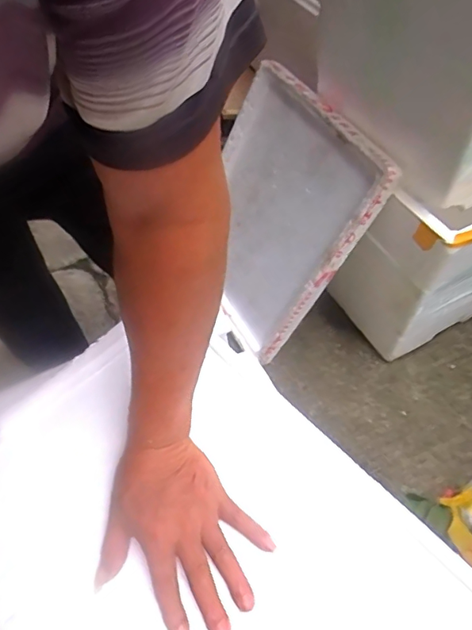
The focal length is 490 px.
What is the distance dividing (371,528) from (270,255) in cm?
78.2

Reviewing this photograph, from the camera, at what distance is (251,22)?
11.49 inches

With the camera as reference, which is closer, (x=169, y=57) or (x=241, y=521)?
(x=169, y=57)

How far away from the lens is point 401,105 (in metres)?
0.84

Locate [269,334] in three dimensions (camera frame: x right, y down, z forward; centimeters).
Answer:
(7.9, 4.5, 118.7)

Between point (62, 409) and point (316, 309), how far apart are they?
943 mm

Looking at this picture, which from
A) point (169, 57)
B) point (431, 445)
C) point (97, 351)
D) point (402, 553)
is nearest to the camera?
point (169, 57)

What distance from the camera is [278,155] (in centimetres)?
111.4

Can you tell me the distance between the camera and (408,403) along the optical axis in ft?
3.98

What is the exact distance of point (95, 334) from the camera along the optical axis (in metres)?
1.36

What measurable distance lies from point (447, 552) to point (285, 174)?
851 millimetres

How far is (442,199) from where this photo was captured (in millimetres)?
882

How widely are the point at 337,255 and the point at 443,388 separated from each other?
0.47 meters

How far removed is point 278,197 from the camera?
113.1 cm

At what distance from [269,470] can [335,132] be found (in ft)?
2.44

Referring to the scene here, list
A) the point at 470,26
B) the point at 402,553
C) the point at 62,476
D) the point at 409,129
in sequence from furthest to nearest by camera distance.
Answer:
the point at 409,129
the point at 470,26
the point at 62,476
the point at 402,553

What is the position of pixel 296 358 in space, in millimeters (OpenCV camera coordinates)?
(153, 109, 1272)

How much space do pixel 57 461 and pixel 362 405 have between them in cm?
85.1

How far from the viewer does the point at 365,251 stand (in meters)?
1.13

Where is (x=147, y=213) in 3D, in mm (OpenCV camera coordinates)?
(-58, -67, 319)

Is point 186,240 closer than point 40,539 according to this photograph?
Yes

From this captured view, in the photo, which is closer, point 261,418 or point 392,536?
point 392,536

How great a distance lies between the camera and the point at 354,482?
0.49 m
